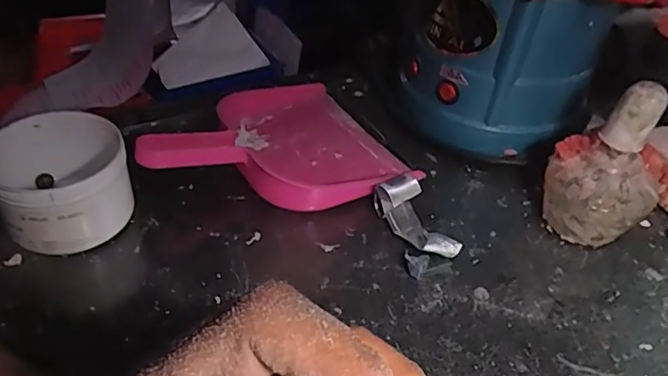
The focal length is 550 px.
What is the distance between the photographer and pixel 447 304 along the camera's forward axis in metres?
0.373

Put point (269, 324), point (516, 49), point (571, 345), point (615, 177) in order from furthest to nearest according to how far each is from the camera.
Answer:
point (516, 49) > point (615, 177) > point (571, 345) > point (269, 324)

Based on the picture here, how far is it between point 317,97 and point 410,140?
104 millimetres

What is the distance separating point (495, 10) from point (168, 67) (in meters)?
0.341

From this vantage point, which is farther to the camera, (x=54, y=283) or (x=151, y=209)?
(x=151, y=209)

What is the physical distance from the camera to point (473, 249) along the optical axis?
413 millimetres

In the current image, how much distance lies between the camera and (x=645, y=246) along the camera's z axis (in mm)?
433

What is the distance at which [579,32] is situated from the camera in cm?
44.4

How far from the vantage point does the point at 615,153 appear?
394 millimetres

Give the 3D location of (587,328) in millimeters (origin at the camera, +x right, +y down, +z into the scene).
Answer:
(166, 92, 367)

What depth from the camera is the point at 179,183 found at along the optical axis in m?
0.439

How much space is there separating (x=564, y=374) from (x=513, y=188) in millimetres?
175

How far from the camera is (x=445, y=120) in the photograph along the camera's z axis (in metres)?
0.499

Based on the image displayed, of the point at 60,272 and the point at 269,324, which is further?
the point at 60,272

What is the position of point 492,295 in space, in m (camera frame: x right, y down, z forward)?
(0.108, 0.074, 0.381)

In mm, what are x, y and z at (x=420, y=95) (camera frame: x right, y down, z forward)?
(79, -85, 518)

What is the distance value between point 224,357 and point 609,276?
1.171 ft

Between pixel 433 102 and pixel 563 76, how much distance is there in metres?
0.106

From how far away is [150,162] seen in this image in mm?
400

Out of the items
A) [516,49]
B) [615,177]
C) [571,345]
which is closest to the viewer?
[571,345]

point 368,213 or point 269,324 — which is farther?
point 368,213

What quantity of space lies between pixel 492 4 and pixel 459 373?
0.282 m

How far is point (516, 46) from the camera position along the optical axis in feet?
1.429
